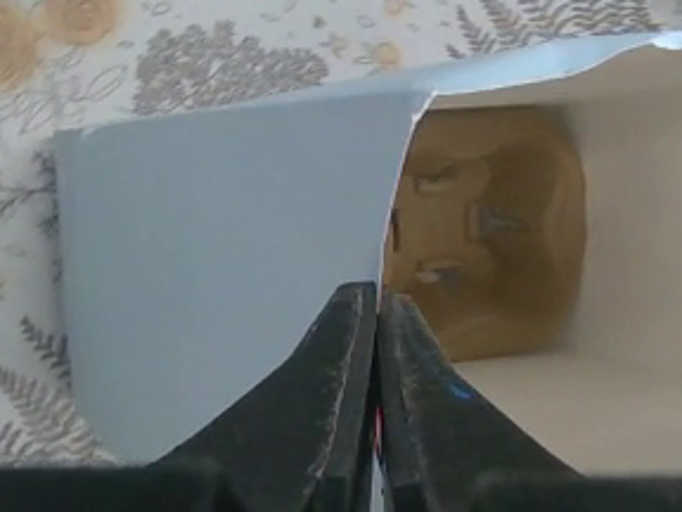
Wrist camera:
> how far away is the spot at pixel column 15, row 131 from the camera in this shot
37.6 cm.
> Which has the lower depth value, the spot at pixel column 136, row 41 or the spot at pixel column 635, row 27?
The spot at pixel column 136, row 41.
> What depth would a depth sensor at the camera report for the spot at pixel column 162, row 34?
39.7 cm.
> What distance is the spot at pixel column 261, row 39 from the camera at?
41.6 cm.
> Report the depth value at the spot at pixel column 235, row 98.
41.2 cm.
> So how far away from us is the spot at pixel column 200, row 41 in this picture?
40.5 cm.
